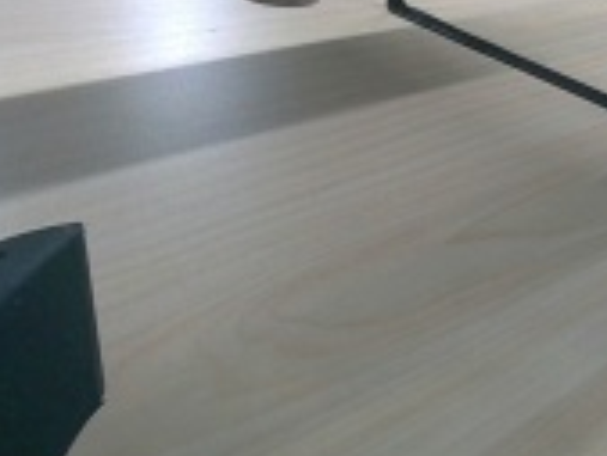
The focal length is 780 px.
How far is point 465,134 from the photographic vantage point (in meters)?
0.33

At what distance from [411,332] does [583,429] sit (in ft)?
0.17

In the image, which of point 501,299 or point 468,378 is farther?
point 501,299

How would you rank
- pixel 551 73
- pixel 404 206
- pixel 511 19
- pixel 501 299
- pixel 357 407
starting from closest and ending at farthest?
pixel 357 407
pixel 501 299
pixel 404 206
pixel 551 73
pixel 511 19

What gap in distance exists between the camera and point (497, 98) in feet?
1.20

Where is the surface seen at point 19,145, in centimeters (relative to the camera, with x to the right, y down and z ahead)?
(-10.0, -3.0, 29.3)

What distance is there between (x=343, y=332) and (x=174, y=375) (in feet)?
0.15

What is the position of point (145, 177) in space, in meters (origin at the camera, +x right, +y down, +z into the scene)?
(-0.054, -0.018, 0.280)

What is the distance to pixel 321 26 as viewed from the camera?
434 millimetres

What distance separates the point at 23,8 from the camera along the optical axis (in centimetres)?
41.6

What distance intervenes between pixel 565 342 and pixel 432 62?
0.22m

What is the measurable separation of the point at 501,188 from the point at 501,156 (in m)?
0.03

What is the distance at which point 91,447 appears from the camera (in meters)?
0.18

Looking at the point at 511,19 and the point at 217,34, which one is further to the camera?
the point at 511,19

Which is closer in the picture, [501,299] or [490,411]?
[490,411]

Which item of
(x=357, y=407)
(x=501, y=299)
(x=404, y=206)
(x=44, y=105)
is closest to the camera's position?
(x=357, y=407)

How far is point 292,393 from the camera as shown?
19.6 centimetres

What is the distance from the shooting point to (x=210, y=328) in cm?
21.5

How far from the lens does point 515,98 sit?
0.37 m

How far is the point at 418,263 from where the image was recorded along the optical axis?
246 millimetres

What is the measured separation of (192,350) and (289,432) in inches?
1.46

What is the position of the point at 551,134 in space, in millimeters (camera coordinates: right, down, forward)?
(111, -42, 337)

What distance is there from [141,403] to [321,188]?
0.12 m
